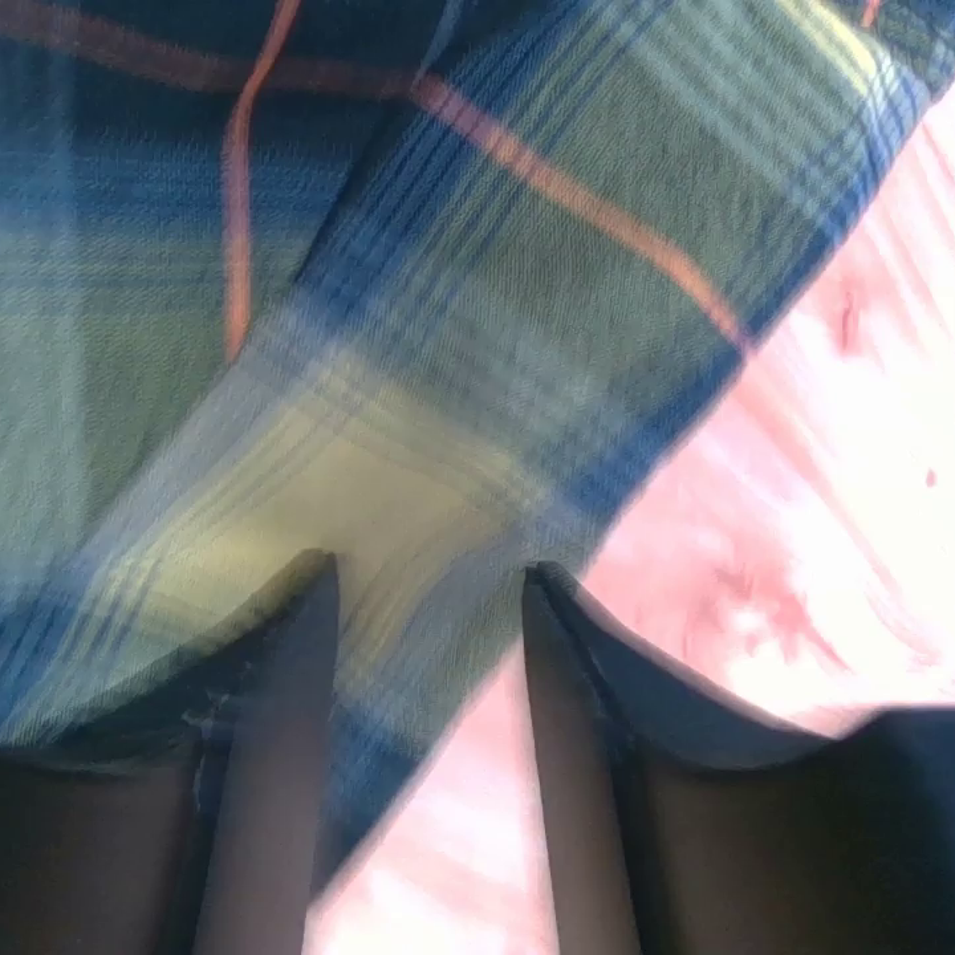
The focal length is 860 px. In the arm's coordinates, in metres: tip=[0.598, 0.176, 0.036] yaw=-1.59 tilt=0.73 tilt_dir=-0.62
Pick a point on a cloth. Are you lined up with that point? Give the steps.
Cloth: at (129, 296)
Spot straight below the gripper: (409, 555)
Offset right in the image ≈ -0.043 m
Offset up in the image ≈ 0.048 m
Image right, in the arm's axes = (cos(yaw), sin(yaw)) = (cos(-1.59), sin(-1.59)) = (-0.019, -1.000)
Image up, in the arm's axes = (-sin(yaw), cos(yaw)) = (1.000, -0.019)
Move = offset right × image right + offset up × image up = -0.043 × (-0.019, -1.000) + 0.048 × (1.000, -0.019) = (0.049, 0.042) m
New position = tip + move = (0.598, 0.176) + (0.049, 0.042) = (0.647, 0.218) m
Length of the move = √(0.049² + 0.042²) = 0.065 m
Lined up (within 0.02 m)? 0.065 ≥ 0.02, so no
